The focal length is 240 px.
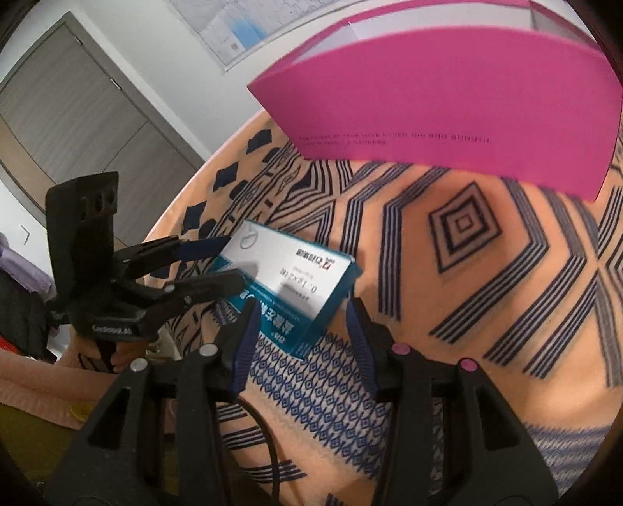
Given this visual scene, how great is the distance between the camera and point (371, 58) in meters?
0.104

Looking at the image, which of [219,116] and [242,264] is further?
[219,116]

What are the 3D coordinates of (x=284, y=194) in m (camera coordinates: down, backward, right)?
(-0.049, -0.233, -0.017)

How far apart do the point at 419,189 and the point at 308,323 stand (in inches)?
4.60

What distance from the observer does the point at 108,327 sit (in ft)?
0.329

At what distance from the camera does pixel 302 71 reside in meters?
0.139

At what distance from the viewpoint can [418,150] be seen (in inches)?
5.96

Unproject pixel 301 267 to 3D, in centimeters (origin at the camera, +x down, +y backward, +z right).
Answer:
(1.4, -14.4, 0.0)

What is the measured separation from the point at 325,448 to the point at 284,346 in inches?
2.46

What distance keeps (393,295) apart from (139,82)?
5.069 ft

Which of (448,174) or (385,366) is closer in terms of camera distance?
(385,366)

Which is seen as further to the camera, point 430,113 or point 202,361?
point 430,113

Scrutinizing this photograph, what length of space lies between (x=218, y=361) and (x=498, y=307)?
126mm

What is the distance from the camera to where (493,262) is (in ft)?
0.323

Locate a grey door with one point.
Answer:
[78,116]

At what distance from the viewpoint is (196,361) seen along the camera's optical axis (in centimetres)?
6.7

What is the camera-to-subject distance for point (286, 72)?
146mm

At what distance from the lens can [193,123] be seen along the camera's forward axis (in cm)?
106.8
